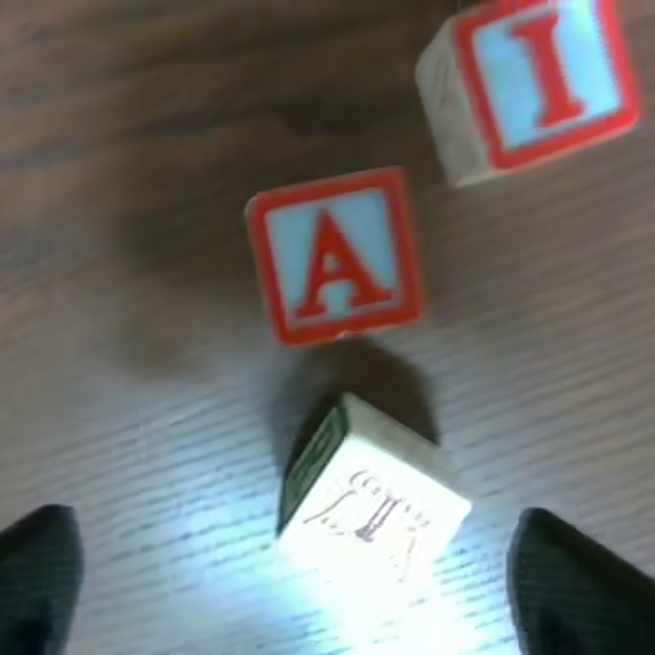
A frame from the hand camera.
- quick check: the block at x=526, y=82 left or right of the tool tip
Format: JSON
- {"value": "right"}
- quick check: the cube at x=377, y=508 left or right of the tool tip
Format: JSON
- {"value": "right"}
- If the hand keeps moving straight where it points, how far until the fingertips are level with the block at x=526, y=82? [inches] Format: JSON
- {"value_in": 1.8}
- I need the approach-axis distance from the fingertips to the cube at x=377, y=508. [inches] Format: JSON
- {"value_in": 0.9}
